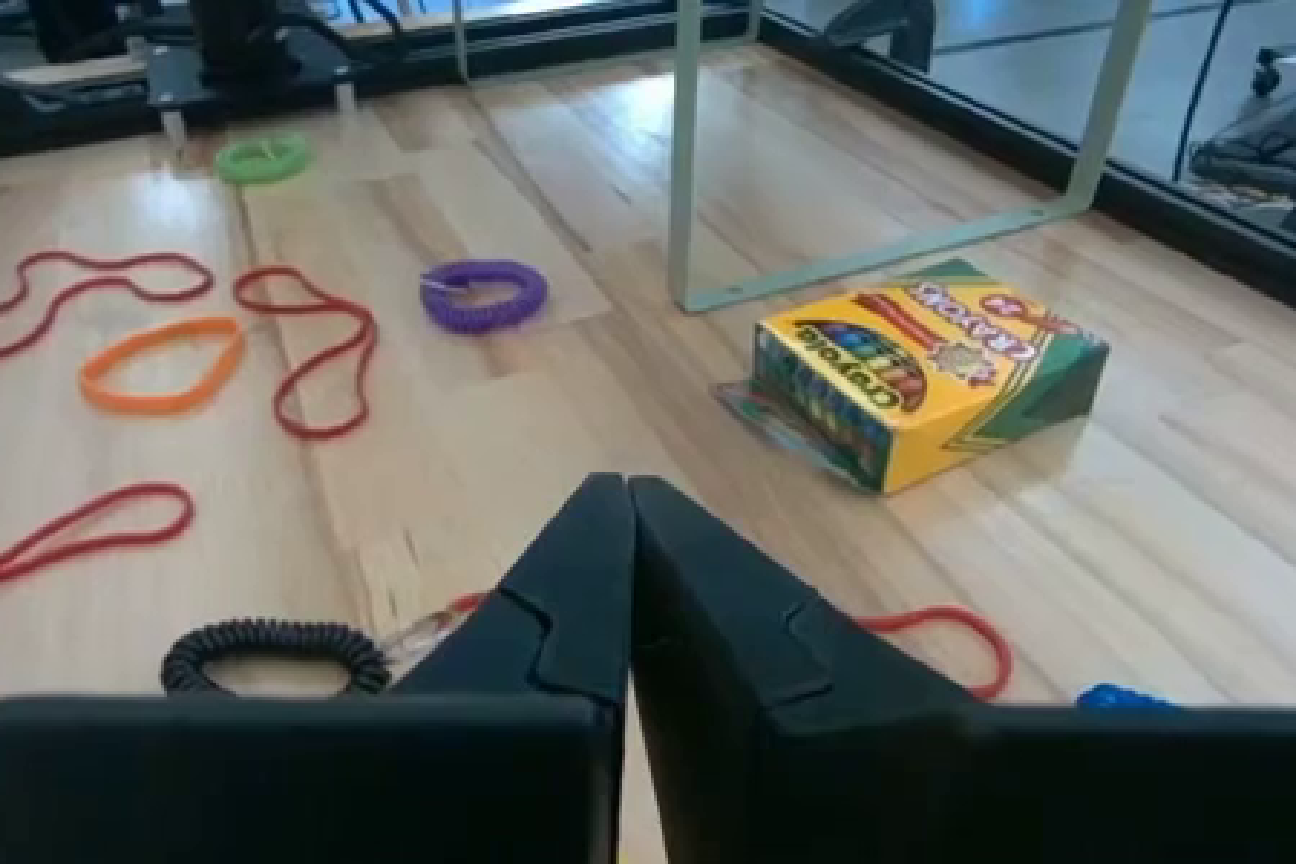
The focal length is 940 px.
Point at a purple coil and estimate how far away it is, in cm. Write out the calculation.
Location: (447, 277)
Edge pixels: (421, 298), (545, 298)
Size in the image = 545 - 421 = 124 px
Real size: about 5.3 cm
Depth = focal length * real size / size in the image = 940 * 5.3 / 124 = 40.2 cm
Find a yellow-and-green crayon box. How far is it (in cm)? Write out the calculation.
Location: (925, 364)
Edge pixels: (796, 414), (1076, 326)
Size in the image = sqrt((1076 - 796)^2 + (414 - 326)^2) = 294 px
Real size: about 10.4 cm
Depth = focal length * real size / size in the image = 940 * 10.4 / 294 = 33.3 cm
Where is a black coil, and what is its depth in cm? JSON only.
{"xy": [234, 637], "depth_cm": 25.5}
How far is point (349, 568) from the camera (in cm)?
28.2
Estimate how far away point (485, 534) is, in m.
0.292
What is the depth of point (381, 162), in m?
0.534
